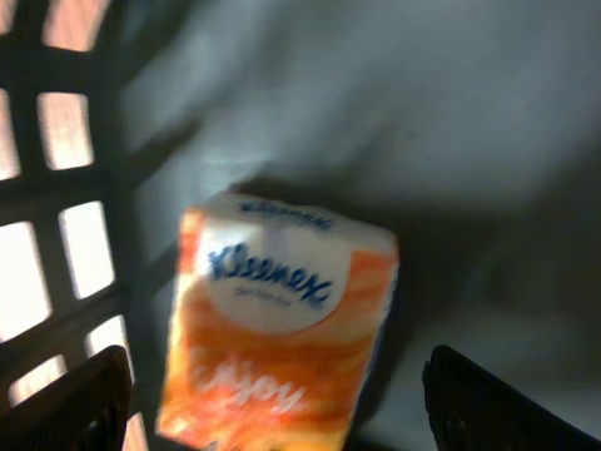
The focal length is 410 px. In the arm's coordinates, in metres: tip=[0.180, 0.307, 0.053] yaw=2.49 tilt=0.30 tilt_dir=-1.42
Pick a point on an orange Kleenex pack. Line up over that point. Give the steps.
Orange Kleenex pack: pixel (288, 268)
Going straight down, the gripper lands at: (277, 350)
Error right in the image ≈ 0.001 m
Error up in the image ≈ 0.021 m
Image right, in the arm's axes = (cos(yaw), sin(yaw)) = (cos(2.49), sin(2.49)) = (-0.795, 0.606)
Image up, in the arm's axes = (-sin(yaw), cos(yaw)) = (-0.606, -0.795)
Move = error right × image right + error up × image up = 0.001 × (-0.795, 0.606) + 0.021 × (-0.606, -0.795) = (-0.014, -0.016) m
New position = tip + move = (0.180, 0.307) + (-0.014, -0.016) = (0.166, 0.291) m
Distance to move = √((-0.014)² + (-0.016)²) = 0.021 m
Lined up to begin with (within 0.02 m)? 0.021 ≥ 0.02, so no
